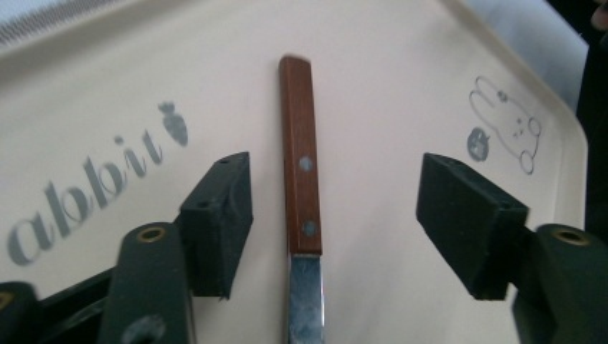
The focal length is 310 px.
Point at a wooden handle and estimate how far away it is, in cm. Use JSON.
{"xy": [298, 136], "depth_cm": 14.1}
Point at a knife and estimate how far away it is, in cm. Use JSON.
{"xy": [303, 214], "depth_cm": 12.8}
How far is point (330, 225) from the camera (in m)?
0.14
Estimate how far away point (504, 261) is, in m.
0.07
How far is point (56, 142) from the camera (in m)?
0.11
